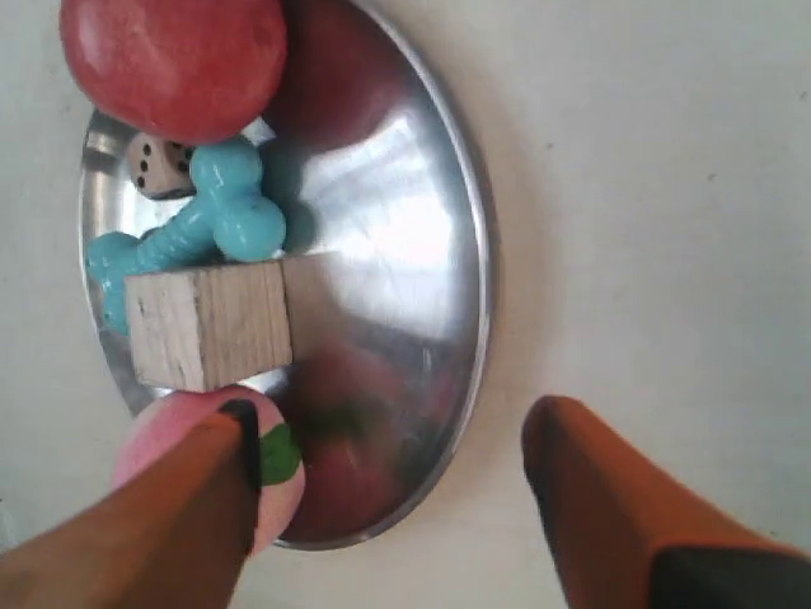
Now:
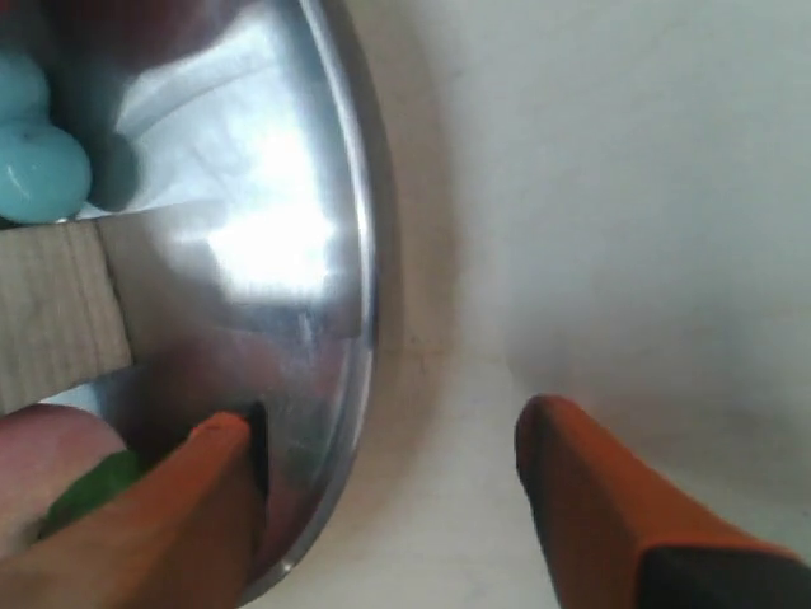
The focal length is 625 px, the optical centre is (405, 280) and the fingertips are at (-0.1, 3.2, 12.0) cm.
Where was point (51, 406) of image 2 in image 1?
[243, 386]
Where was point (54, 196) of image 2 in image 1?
[262, 245]
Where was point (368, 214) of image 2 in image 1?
[487, 283]
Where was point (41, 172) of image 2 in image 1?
[258, 229]
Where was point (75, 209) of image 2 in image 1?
[272, 253]
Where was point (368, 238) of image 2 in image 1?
[486, 300]
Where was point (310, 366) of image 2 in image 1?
[428, 385]
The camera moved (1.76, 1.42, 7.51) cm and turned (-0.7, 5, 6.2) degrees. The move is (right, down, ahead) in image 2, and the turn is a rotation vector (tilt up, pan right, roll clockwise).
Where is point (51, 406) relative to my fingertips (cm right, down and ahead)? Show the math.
Same point in image 1: (243, 386)
Lens distortion: small
Without the rotation = (243, 386) rotated by (0.7, -5, -6.2) degrees = (196, 401)
Parallax in x = 196 - 51 = 145 px
Pixels from centre = 196 - 405 = -209 px
Depth = (focal length * move right - pixels from centre * move ahead) / parallax = (625 * 1.76 - (-209) * 7.51) / 145 = (1100 - (-1569.59)) / 145 = 2669.59 / 145 = 18.4 cm
Right of the camera = (x - centre x) * depth / focal length = (51 - 405) * 18.4 / 625 = -10.4 cm
Down from the camera = (y - centre y) * depth / focal length = (406 - 280) * 18.4 / 625 = 3.7 cm
Offset = (right, down, depth) - fingertips = (-10.4, 3.7, 18.4) - (-0.1, 3.2, 12.0) = (-10.3, 0.5, 6.4) cm
Between the fingers? no
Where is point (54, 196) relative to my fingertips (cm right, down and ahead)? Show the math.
Same point in image 1: (262, 245)
Lens distortion: small
Without the rotation = (262, 245) rotated by (0.7, -5, -6.2) degrees = (200, 255)
Parallax in x = 200 - 54 = 146 px
Pixels from centre = 200 - 405 = -205 px
Depth = (focal length * move right - pixels from centre * move ahead) / parallax = (625 * 1.76 - (-205) * 7.51) / 146 = (1100 - (-1539.55)) / 146 = 2639.55 / 146 = 18.1 cm
Right of the camera: about -10.0 cm
Down from the camera: about -2.4 cm
Offset = (right, down, depth) - fingertips = (-10.0, -2.4, 18.1) - (-0.1, 3.2, 12.0) = (-9.9, -5.6, 6.1) cm
Between the fingers? no
